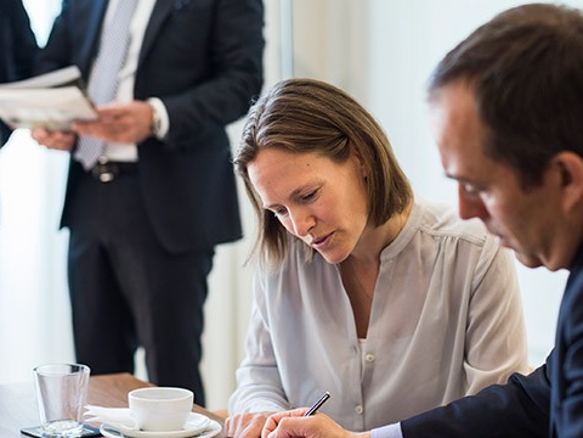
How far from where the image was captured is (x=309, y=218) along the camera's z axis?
1.93m

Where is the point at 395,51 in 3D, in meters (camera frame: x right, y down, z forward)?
(0.39, -0.63, 4.49)

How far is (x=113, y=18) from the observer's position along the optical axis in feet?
10.9

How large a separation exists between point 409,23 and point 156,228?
1.62 m

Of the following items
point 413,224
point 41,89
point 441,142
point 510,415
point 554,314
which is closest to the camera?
point 441,142

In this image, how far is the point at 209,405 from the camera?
4.46 metres

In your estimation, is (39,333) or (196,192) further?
(39,333)

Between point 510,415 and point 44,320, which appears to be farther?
point 44,320

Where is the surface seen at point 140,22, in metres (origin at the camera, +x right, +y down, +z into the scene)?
(-0.42, -0.55, 3.28)

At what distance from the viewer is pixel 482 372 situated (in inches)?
75.5

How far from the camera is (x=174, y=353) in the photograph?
10.7 feet

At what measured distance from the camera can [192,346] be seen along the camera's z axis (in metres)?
3.30

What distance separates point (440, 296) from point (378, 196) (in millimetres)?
195

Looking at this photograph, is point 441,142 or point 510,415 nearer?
point 441,142

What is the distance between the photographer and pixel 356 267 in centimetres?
209

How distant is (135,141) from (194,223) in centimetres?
30

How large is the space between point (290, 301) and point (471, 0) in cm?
228

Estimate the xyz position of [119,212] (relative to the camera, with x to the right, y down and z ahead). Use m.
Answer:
(-0.47, -0.02, 3.23)

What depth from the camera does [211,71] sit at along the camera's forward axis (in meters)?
3.36

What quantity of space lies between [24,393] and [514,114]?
4.21ft

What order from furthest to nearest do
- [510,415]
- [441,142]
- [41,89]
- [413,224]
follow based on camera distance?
[41,89], [413,224], [510,415], [441,142]

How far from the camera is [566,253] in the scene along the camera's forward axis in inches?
49.5

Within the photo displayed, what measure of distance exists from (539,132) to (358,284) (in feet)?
3.14
